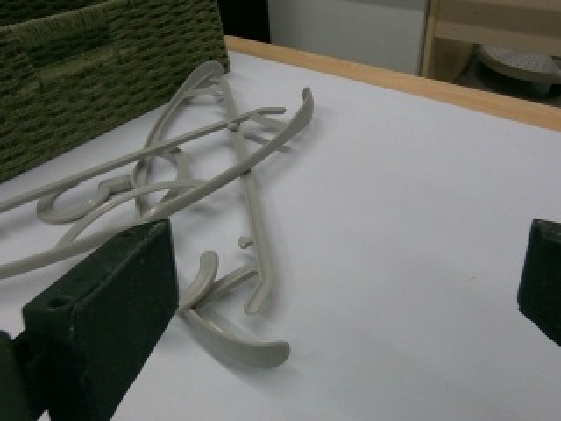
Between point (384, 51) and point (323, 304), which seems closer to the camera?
point (323, 304)

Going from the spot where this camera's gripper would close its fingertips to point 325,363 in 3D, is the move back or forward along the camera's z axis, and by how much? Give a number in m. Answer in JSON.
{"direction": "forward", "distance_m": 0.101}

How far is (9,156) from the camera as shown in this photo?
0.383 m

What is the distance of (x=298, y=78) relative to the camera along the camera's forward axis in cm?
50.0

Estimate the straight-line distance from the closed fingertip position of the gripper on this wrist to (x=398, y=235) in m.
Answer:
0.180

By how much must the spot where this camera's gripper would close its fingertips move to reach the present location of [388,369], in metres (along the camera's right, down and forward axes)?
(0.041, 0.081, 0.094)

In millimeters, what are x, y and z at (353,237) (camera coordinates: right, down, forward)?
(55, 20, 281)

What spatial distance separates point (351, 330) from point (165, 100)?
1.236 feet

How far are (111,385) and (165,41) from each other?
45.9 centimetres

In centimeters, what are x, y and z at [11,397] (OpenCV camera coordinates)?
(-3.4, 2.4, 5.2)

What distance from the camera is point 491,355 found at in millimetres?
202

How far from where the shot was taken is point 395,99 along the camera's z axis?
1.413 feet

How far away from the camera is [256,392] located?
0.206 m

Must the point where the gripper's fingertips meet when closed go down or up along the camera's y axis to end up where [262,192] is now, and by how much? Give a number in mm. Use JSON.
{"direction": "up", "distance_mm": 22}

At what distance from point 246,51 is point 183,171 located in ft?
1.175

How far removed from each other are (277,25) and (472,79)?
92.7 centimetres

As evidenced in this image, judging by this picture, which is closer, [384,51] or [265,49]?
[265,49]

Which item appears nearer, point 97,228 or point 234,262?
point 234,262

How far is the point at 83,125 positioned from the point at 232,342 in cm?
32.1

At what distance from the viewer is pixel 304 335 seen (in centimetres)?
22.7

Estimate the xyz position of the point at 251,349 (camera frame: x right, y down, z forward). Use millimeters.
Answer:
(-15, 76, 209)

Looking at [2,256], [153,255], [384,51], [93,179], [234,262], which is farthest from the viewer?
[384,51]

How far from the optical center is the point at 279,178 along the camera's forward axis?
34.4 centimetres

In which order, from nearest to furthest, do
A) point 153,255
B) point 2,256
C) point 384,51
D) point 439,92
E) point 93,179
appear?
1. point 153,255
2. point 2,256
3. point 93,179
4. point 439,92
5. point 384,51

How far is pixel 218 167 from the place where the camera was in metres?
0.367

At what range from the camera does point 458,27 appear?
4.195ft

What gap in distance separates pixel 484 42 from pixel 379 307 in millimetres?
1360
